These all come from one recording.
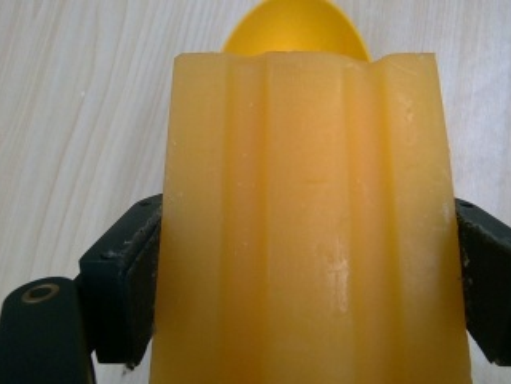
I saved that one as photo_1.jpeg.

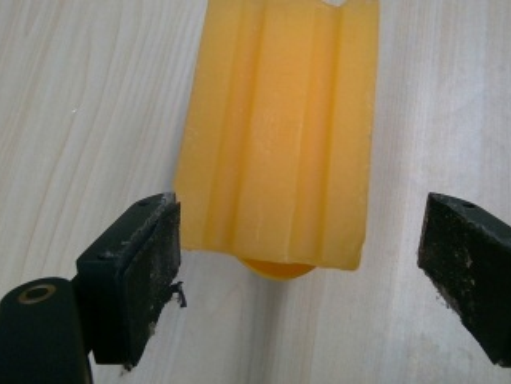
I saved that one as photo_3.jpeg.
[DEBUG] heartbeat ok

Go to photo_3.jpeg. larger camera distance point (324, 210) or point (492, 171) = point (492, 171)
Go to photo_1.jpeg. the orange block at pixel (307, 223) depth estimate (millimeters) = 76
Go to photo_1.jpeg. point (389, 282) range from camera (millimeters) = 75
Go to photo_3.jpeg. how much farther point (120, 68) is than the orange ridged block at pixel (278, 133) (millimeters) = 115
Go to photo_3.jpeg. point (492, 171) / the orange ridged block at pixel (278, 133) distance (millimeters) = 151
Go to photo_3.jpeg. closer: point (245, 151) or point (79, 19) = point (245, 151)
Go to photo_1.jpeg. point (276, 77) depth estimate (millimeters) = 82
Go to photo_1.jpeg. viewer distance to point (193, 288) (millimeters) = 77
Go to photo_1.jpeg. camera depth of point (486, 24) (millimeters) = 201
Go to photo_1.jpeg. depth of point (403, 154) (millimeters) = 79
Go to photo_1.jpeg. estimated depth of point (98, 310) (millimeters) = 68
